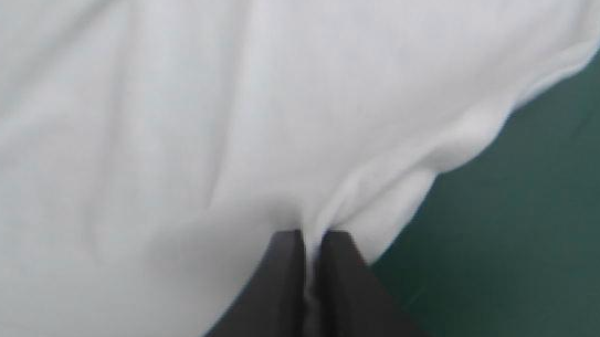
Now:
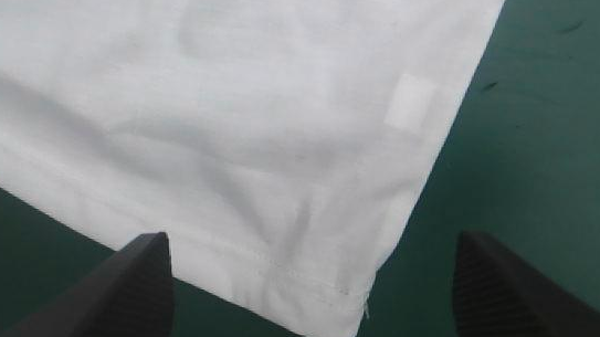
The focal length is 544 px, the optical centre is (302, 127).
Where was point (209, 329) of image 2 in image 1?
out of view
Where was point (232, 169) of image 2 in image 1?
out of view
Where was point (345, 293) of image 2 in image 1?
out of view
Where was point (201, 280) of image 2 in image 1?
out of view
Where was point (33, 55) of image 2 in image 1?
out of view
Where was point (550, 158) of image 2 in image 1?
out of view
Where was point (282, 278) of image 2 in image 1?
out of view
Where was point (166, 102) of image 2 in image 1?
out of view
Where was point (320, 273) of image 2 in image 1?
out of view
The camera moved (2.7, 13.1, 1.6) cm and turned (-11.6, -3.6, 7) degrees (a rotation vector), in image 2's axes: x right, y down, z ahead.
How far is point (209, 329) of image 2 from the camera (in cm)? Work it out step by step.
Match in image 1: out of view, so can't triangulate
Depth by eye ≈ 22.9 cm
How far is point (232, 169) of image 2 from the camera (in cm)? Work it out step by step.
Match in image 1: out of view, so can't triangulate
Depth by eye ≈ 21.5 cm
